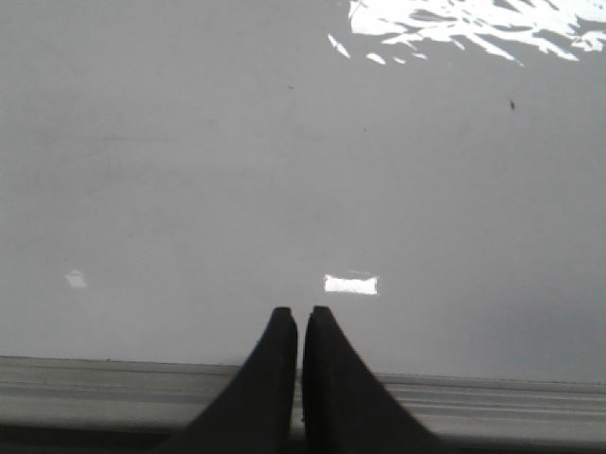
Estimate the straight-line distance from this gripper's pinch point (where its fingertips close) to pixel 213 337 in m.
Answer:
0.05

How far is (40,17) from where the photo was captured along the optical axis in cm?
16.5

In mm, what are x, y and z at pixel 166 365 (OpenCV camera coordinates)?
(-46, 53, 159)

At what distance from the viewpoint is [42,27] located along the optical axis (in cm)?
16.4

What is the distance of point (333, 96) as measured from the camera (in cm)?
16.4

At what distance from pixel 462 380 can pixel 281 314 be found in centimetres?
8.5

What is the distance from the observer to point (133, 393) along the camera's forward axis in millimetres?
155

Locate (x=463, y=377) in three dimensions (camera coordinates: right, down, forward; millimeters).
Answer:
(54, 57, 158)

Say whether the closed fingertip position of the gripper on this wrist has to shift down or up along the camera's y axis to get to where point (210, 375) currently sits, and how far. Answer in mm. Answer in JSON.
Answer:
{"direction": "down", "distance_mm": 23}

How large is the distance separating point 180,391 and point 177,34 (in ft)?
0.40

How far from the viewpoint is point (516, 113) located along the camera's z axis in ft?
0.55

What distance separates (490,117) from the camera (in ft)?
0.54

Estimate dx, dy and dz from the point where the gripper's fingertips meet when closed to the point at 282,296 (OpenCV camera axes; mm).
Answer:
(-7, -3, 43)

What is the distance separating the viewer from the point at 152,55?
164mm

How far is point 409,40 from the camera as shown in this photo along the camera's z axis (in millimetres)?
168

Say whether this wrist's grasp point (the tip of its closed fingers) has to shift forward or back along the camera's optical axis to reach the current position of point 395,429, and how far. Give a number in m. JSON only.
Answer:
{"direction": "back", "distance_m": 0.050}

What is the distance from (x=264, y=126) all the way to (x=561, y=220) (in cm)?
10.8

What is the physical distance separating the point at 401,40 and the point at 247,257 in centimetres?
9.4

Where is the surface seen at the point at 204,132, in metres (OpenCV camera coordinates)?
(-0.034, -0.026, 0.163)

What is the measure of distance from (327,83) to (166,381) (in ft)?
0.38

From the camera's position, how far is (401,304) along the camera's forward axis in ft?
0.52
